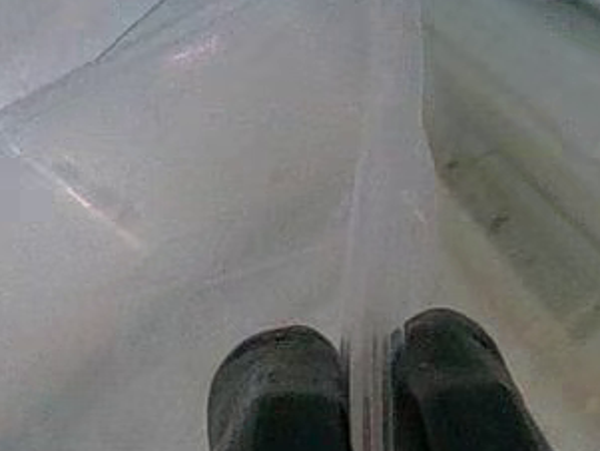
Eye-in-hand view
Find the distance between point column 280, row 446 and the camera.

It's 67 millimetres away.

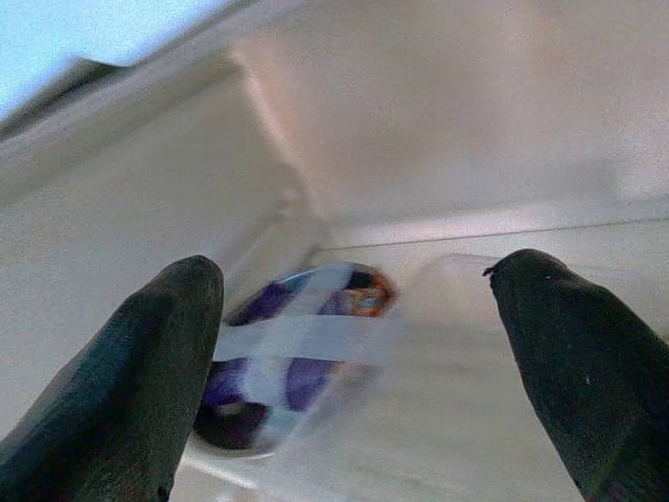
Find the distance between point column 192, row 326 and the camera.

It's 80 millimetres away.

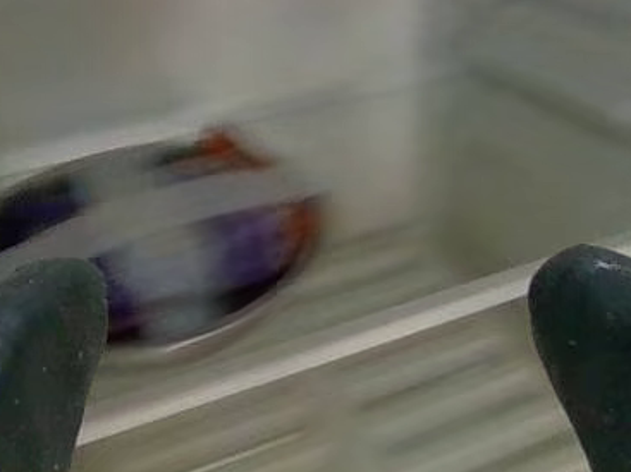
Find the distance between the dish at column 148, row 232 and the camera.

It's 298 millimetres away.

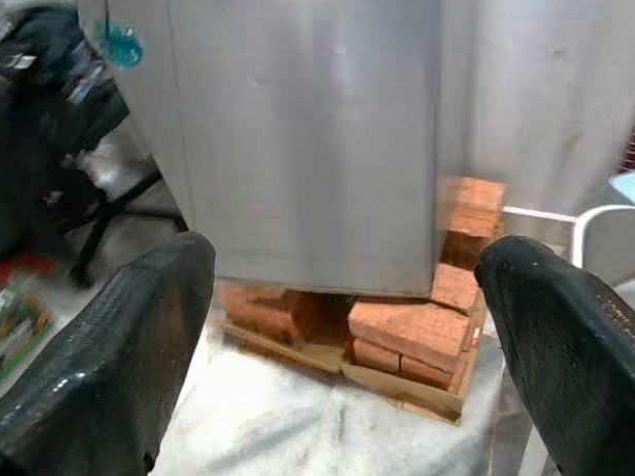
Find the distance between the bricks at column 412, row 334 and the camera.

It's 713 millimetres away.

